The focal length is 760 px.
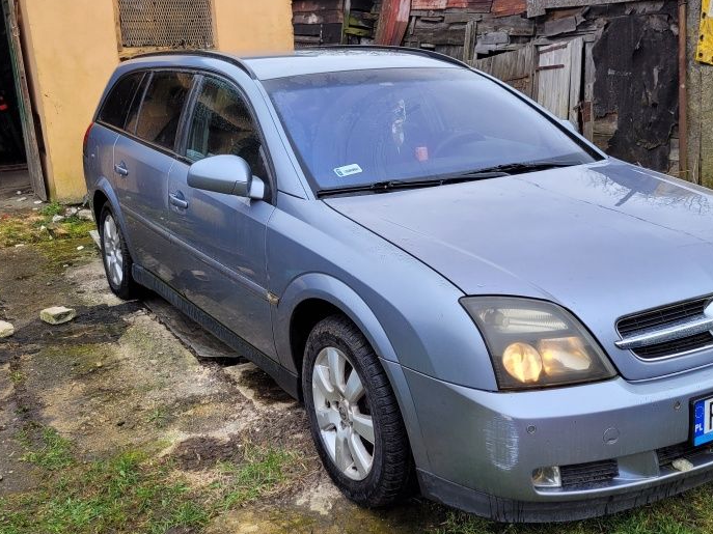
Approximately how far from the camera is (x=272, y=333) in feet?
10.3

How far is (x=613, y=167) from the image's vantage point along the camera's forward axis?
11.1ft

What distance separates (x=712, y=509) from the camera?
2.58 m

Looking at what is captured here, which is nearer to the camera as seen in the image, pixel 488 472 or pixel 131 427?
pixel 488 472

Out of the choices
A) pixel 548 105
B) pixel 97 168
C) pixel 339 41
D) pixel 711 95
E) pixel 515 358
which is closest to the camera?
pixel 515 358

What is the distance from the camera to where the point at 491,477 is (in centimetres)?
218

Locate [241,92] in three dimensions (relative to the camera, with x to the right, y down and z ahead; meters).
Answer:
(-0.53, -0.81, 3.53)

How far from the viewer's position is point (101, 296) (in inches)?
221

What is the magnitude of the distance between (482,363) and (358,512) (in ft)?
3.05

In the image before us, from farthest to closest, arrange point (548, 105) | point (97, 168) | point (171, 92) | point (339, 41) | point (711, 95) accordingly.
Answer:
1. point (339, 41)
2. point (548, 105)
3. point (711, 95)
4. point (97, 168)
5. point (171, 92)

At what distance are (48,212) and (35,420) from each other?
17.6 feet

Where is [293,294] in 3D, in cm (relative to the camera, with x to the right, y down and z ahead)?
(-24, 11, 289)

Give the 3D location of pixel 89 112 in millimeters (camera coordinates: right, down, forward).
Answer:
(-3035, -1767, 8796)

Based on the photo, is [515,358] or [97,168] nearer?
[515,358]

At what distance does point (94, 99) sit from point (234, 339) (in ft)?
20.2

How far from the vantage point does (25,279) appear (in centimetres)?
623

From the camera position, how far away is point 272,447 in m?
3.25

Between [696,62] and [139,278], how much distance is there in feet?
19.6

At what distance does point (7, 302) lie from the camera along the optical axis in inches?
223

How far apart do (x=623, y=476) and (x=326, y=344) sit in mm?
1098

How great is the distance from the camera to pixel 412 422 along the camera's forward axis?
7.74 ft

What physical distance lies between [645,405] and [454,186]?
126 centimetres

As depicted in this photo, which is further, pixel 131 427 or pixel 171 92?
pixel 171 92
